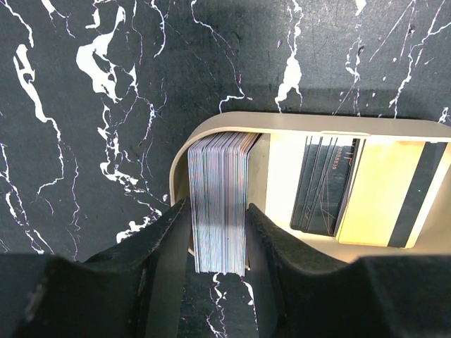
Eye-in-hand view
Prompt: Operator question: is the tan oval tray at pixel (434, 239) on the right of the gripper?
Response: yes

